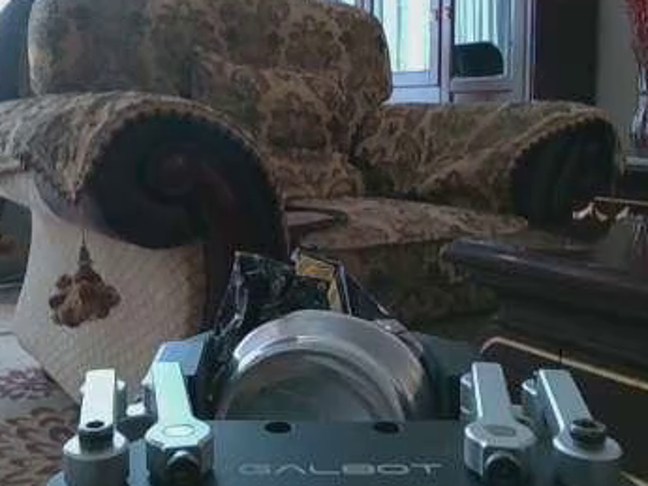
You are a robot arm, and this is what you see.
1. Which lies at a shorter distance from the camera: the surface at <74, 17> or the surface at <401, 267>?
The surface at <401, 267>.
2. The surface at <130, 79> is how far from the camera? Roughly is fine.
1.5 metres.
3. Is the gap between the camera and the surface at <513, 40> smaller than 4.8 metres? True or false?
True.
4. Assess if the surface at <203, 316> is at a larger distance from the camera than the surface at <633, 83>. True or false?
False.
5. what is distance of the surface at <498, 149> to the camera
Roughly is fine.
1.5 metres.
